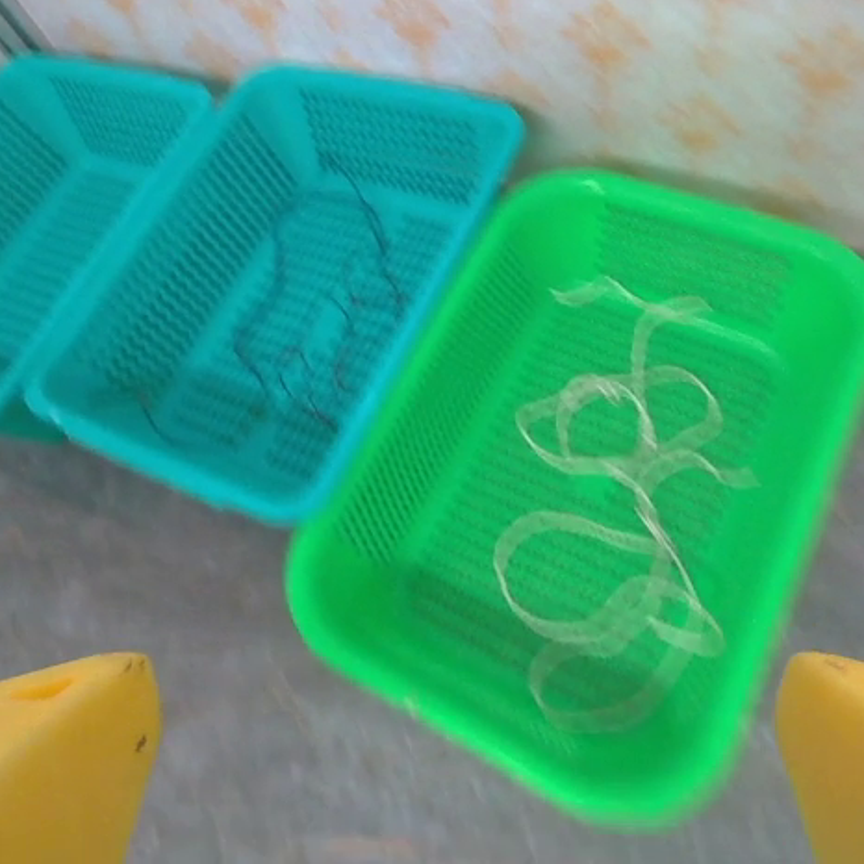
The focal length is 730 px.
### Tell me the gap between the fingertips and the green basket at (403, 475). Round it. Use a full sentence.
The straight-line distance between the gripper tips and the green basket at (403, 475) is 40 cm.

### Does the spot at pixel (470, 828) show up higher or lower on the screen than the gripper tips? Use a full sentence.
In the picture, the spot at pixel (470, 828) appears lower than the gripper tips.

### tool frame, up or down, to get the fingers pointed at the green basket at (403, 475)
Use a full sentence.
In gripper coordinates, pointing straight at the green basket at (403, 475) requires the gripper to move down.

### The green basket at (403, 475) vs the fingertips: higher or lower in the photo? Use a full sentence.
In the photo, the green basket at (403, 475) appears higher than the fingertips.

